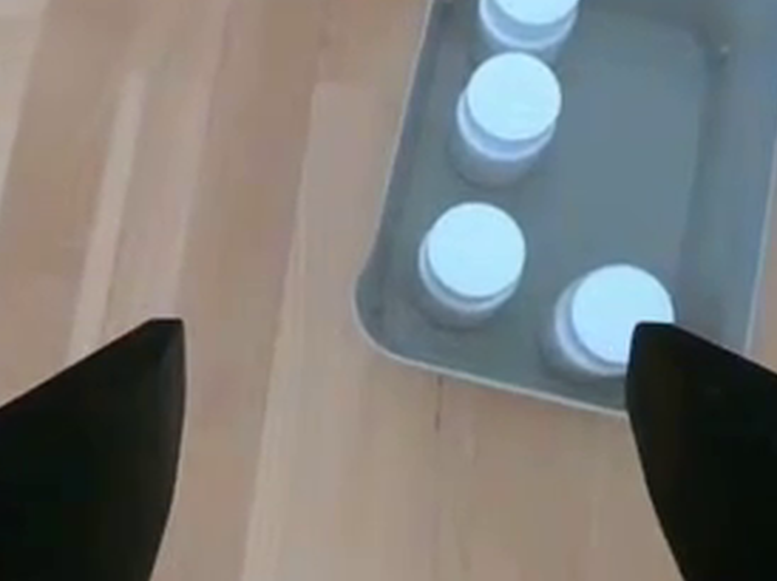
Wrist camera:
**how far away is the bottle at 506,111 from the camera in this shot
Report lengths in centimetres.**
Around 36.2 cm

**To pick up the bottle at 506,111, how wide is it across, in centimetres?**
Around 3.9 cm

